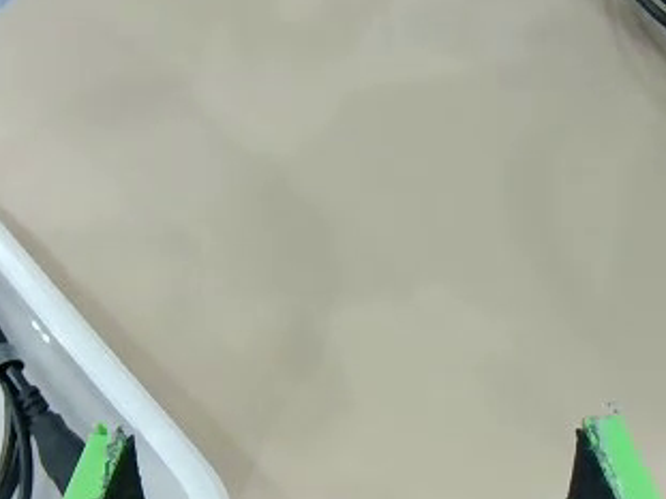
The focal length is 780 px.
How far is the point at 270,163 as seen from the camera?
0.42 metres

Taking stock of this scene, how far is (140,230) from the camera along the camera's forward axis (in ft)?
1.35

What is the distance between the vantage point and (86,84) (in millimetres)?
443

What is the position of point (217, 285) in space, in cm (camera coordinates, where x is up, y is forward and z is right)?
(-1.9, 40.0, -6.0)

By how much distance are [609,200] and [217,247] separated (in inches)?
8.38

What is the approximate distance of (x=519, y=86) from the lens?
0.43 meters

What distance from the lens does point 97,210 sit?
0.42 meters

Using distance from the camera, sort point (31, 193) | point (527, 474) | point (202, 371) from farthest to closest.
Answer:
point (31, 193) > point (202, 371) > point (527, 474)

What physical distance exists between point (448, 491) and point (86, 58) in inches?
12.73

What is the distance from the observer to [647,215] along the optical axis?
0.40 m

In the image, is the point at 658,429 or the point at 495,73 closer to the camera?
the point at 658,429

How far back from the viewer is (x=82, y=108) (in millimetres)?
438

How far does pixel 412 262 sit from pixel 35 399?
0.658 feet

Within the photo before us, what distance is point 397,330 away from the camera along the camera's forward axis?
0.39 meters

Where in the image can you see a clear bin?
(16, 262)

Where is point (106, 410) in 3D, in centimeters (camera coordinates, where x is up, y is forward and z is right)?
(-8.1, 37.6, -11.5)

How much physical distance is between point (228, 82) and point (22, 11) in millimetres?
156
